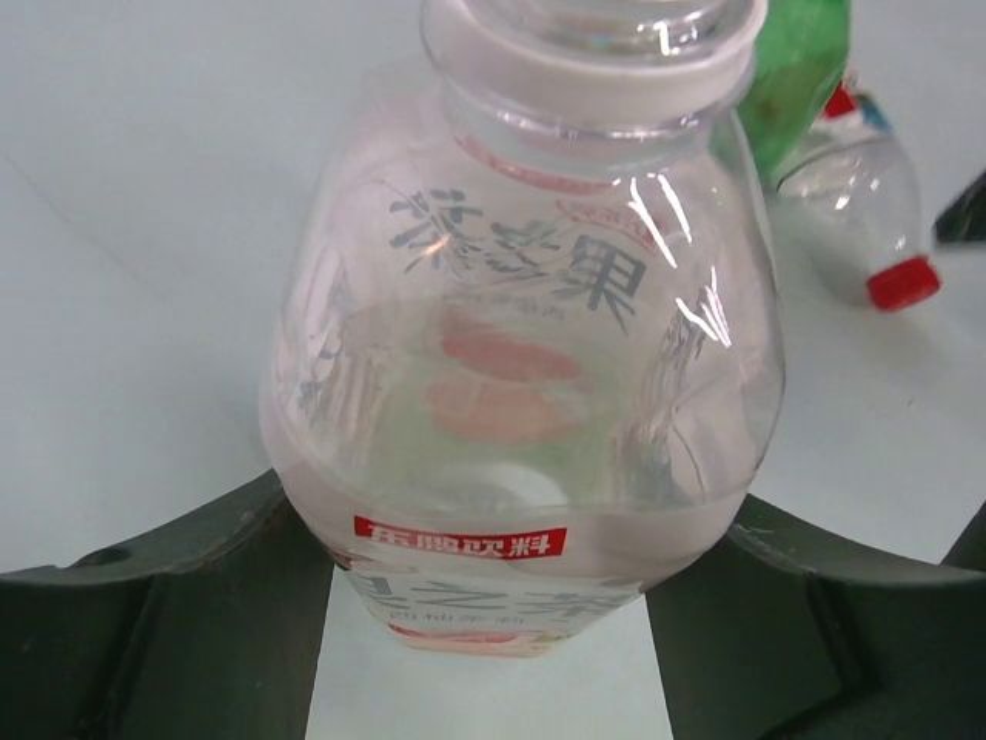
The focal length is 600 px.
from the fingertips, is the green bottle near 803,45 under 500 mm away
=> yep
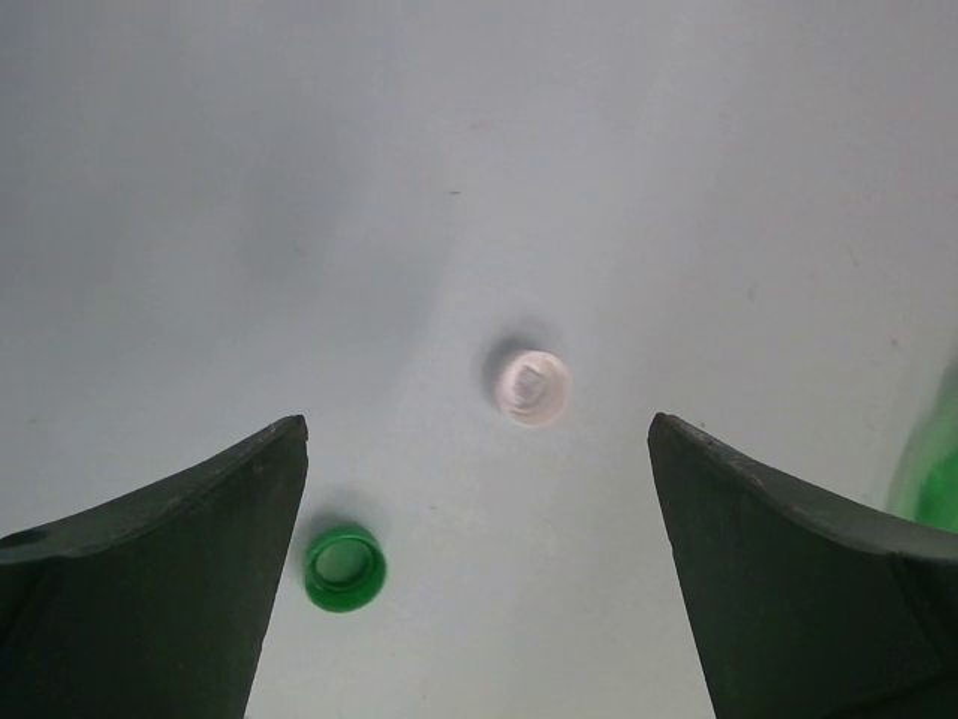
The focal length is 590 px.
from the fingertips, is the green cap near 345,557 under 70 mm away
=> nope
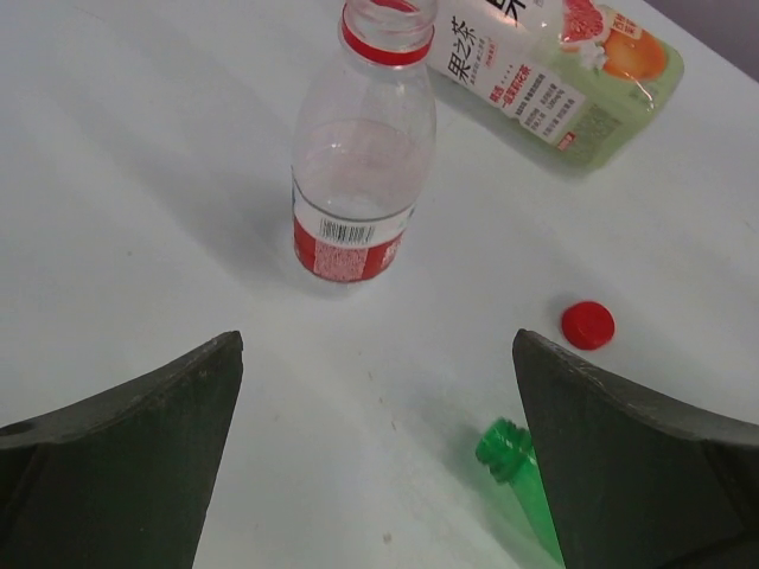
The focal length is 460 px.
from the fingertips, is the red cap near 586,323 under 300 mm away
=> yep
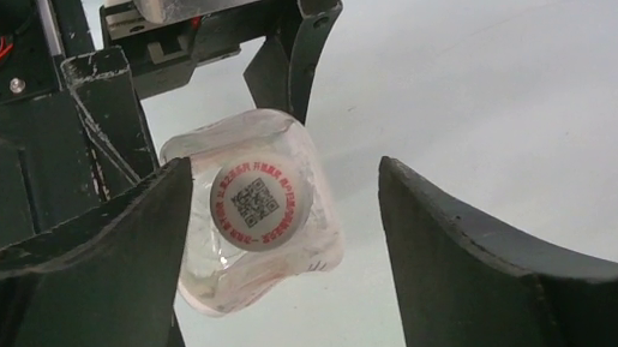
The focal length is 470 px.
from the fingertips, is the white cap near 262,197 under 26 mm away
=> yep
